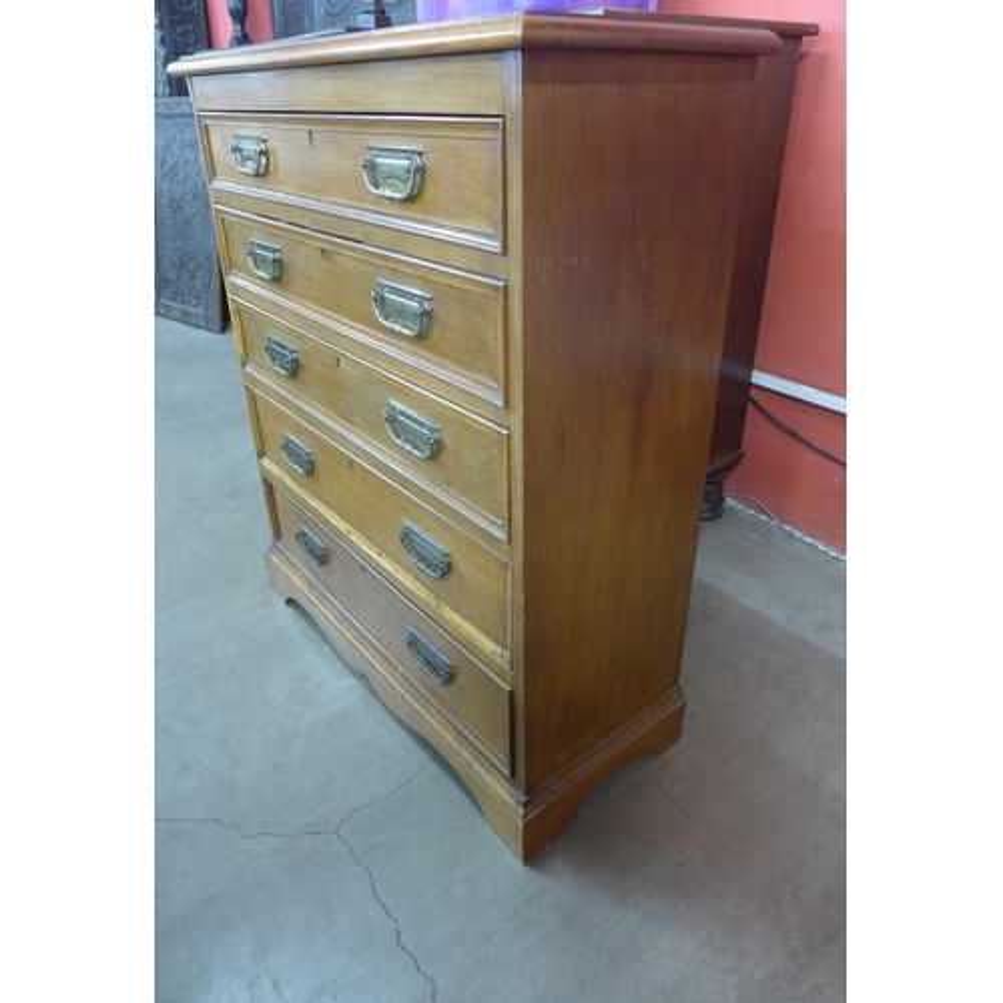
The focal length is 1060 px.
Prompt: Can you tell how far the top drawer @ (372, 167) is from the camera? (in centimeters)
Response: Approximately 140.6 centimeters

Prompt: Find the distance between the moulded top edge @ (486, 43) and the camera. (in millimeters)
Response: Approximately 1184 millimeters

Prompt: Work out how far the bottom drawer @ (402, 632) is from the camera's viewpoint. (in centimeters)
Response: Approximately 186.2 centimeters

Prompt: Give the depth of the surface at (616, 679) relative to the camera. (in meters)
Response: Approximately 1.735 meters

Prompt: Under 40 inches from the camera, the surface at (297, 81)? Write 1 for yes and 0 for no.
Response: 0

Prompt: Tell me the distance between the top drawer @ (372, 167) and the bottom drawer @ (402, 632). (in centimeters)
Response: Approximately 81.5 centimeters

